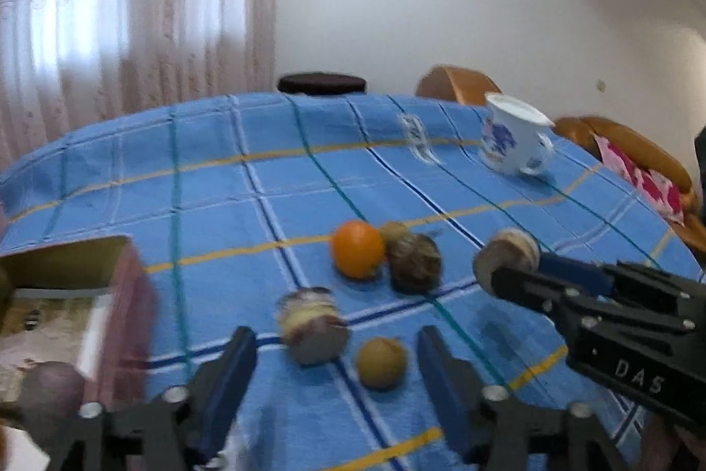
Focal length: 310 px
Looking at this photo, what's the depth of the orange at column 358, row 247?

19.9 cm

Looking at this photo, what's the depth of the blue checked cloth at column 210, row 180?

30.1 cm

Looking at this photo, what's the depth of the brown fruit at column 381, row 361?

14.1 cm

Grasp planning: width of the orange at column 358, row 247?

3.7 cm

